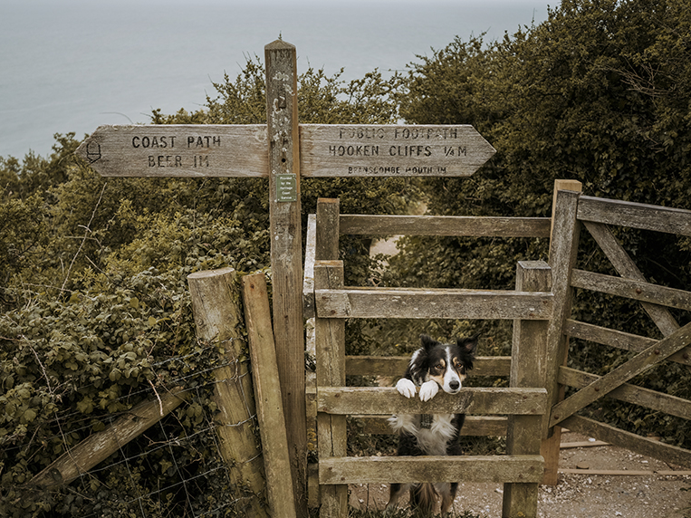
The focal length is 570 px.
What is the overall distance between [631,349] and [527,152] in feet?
13.0

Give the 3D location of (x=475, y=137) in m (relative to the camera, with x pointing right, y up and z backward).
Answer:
(0.68, 0.64, -2.99)

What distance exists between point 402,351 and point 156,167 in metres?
4.99

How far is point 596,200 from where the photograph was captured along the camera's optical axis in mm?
4123

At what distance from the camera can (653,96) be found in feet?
19.7

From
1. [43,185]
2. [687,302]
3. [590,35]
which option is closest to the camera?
[687,302]

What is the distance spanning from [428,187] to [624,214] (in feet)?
19.9

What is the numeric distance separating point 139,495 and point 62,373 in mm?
743

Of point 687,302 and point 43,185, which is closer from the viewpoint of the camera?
point 687,302

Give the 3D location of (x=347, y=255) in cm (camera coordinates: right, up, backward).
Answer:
(2, 4, -743)

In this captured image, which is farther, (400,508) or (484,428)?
(484,428)

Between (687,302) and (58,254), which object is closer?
(687,302)

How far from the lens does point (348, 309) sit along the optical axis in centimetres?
295

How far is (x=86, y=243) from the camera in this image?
864 cm

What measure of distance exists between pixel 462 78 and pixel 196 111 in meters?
4.54

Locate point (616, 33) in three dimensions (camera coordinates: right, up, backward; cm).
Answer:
(294, 246, -629)

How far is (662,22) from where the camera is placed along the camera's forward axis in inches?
236

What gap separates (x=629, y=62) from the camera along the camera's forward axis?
20.7 feet

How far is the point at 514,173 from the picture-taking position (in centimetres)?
772

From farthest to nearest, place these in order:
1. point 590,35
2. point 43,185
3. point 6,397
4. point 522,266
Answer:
point 43,185
point 590,35
point 522,266
point 6,397

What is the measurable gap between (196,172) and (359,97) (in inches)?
217

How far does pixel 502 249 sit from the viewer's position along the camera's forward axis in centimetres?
774

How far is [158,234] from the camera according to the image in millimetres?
5788
